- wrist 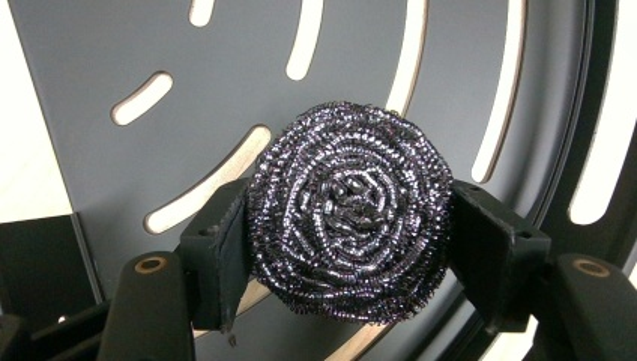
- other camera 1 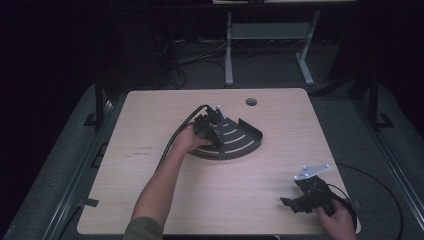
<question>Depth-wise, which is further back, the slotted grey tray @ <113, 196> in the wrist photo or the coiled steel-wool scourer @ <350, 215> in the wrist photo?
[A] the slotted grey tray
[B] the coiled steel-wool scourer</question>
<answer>A</answer>
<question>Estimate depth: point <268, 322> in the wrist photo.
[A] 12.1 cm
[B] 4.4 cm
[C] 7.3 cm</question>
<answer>A</answer>
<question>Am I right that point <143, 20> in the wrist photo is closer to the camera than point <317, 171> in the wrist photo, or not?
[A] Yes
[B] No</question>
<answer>B</answer>
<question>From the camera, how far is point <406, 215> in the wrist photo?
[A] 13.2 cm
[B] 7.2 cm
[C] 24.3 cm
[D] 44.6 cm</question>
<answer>B</answer>
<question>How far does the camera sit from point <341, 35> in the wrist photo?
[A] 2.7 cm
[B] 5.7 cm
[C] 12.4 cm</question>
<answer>C</answer>
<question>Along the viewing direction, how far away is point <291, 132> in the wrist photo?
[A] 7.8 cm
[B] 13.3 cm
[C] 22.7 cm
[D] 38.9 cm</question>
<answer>A</answer>
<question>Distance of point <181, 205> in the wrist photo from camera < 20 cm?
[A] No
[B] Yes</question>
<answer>B</answer>
